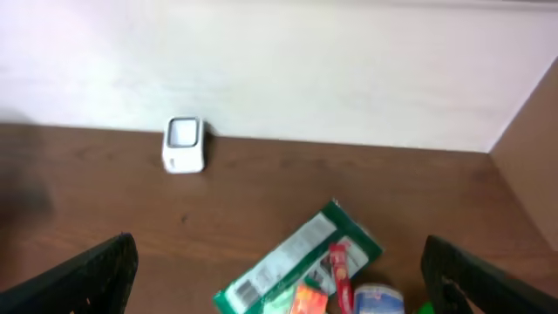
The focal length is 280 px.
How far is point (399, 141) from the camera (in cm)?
75.2
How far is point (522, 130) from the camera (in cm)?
65.1
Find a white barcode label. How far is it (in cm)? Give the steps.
Location: (258, 280)
Opposite edges: (271, 253), (288, 271)
Size in the image = √((288 - 271)² + (271 - 253)²) = 25 px
Physical size ≈ 4.5 cm
Depth = focal length · physical size / size in the image = 280 · 4.5 / 25 = 50.4 cm
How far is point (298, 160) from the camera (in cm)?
72.2
